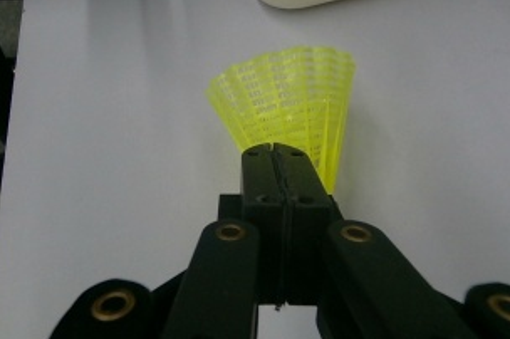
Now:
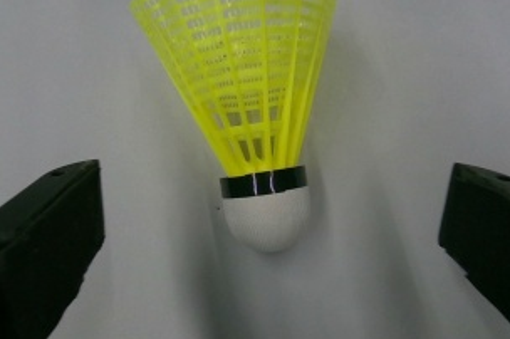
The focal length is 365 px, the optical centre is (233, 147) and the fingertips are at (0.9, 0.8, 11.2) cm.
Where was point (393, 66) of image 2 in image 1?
[397, 129]
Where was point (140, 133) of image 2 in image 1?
[202, 184]
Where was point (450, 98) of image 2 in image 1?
[443, 151]
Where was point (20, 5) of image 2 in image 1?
[107, 92]
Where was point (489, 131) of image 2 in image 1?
[476, 175]
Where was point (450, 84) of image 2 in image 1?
[442, 141]
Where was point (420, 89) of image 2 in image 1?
[419, 145]
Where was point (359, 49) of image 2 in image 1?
[370, 117]
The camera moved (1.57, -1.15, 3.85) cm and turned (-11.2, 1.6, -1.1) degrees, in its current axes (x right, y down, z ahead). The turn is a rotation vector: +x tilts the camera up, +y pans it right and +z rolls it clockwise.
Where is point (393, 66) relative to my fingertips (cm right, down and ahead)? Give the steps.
Same point in image 1: (397, 129)
Lens distortion: small
Without the rotation = (397, 129) rotated by (11.2, -1.6, 1.1) degrees = (390, 60)
Shift in y = 60 - 66 = -6 px, too small to triangulate
Estimated depth ≈ 13.4 cm
Right of the camera = (x - centre x) · depth / focal length = (393 - 233) · 13.4 / 365 = 5.9 cm
Down from the camera = (y - centre y) · depth / focal length = (66 - 147) · 13.4 / 365 = -3.0 cm
From the fingertips = (right, down, depth) - fingertips = (5.9, -3.0, 13.4) - (0.9, 0.8, 11.2) = (5.0, -3.8, 2.2) cm
Between the fingers? no
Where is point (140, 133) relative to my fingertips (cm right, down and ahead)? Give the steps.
Same point in image 1: (202, 184)
Lens distortion: small
Without the rotation = (202, 184) rotated by (11.2, -1.6, 1.1) degrees = (192, 112)
Shift in x = 192 - 140 = 52 px
Pixels from centre = 192 - 233 = -41 px
Depth = (focal length · move right - pixels from centre · move ahead) / shift = (365 · 1.57 - (-41) · 3.85) / 52 = (573.05 - (-157.85)) / 52 = 730.9 / 52 = 14.1 cm
Right of the camera = (x - centre x) · depth / focal length = (140 - 233) · 14.1 / 365 = -3.6 cm
Down from the camera = (y - centre y) · depth / focal length = (133 - 147) · 14.1 / 365 = -0.5 cm
From the fingertips = (right, down, depth) - fingertips = (-3.6, -0.5, 14.1) - (0.9, 0.8, 11.2) = (-4.5, -1.3, 2.9) cm
Between the fingers? no
